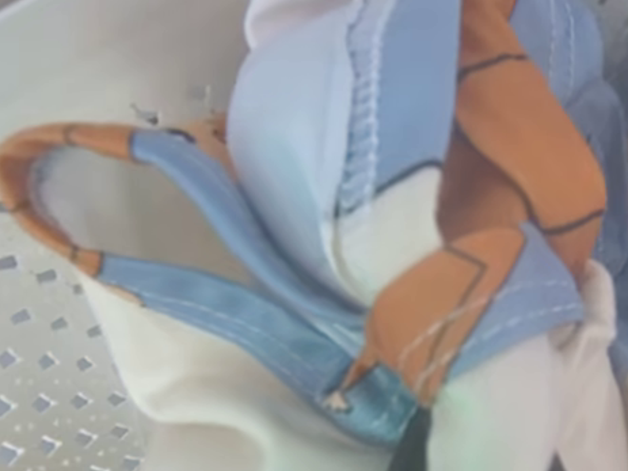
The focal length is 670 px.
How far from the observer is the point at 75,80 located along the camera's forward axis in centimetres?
13.7

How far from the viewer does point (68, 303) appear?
0.553ft

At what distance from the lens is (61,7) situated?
0.13 meters

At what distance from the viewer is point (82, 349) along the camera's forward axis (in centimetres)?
17.3

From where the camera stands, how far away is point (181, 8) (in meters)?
0.13

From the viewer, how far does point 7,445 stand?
0.16 meters

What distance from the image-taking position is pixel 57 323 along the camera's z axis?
0.17 meters
